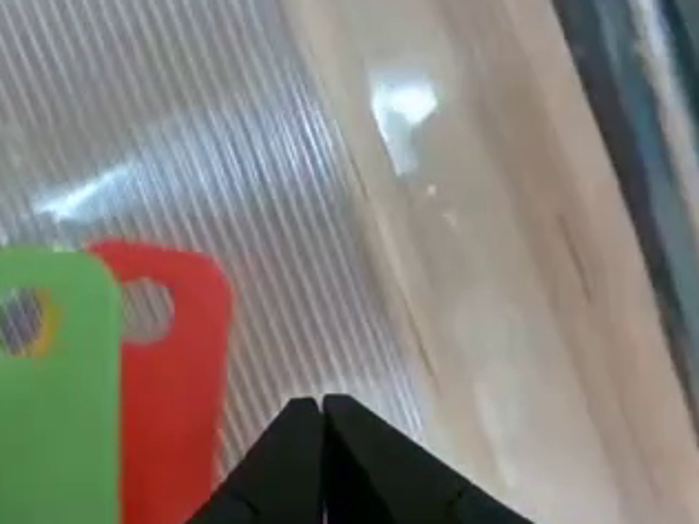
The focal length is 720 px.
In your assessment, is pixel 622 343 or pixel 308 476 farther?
pixel 622 343

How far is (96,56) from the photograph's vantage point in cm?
14.9

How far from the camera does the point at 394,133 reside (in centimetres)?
15.6

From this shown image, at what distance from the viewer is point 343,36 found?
0.153m

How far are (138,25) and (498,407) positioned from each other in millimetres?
115

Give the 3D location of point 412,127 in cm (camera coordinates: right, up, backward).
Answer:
(1.3, 2.8, -15.6)

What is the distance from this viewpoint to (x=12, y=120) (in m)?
0.148

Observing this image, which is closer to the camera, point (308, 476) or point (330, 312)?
point (308, 476)

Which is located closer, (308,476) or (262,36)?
(308,476)

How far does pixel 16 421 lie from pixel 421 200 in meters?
0.095

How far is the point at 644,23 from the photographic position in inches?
6.23

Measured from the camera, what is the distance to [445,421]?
16.5 centimetres

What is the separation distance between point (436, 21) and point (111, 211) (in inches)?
3.13

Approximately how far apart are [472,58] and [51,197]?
94 mm

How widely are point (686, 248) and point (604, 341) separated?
0.026 metres

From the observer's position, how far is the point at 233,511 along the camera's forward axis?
6.6 cm

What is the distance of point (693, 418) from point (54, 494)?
0.139 m

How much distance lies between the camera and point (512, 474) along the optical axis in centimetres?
16.7

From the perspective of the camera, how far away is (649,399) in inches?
6.61

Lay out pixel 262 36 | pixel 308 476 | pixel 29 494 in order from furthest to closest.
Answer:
1. pixel 262 36
2. pixel 29 494
3. pixel 308 476

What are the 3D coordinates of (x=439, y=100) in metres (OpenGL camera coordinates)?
(0.018, 0.034, -0.156)

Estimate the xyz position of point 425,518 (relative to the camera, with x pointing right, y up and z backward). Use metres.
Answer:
(0.007, -0.024, -0.067)

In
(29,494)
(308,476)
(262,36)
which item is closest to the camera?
(308,476)
